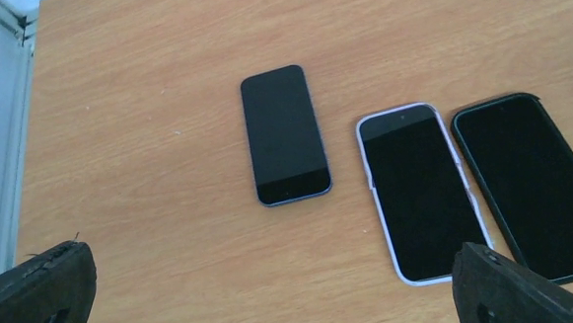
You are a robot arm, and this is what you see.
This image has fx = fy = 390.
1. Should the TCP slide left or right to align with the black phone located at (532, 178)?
right
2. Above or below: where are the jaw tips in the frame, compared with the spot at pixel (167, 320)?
above
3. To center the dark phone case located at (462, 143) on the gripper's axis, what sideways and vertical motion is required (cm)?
16.0 right, 8.4 down
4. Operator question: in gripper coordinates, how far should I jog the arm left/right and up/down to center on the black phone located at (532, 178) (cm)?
20.6 right, 9.8 down
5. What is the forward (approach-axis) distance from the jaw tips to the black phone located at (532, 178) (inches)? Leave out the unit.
7.5
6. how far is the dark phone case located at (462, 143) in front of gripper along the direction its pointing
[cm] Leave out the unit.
22.4
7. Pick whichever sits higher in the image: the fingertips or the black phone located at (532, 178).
the black phone located at (532, 178)
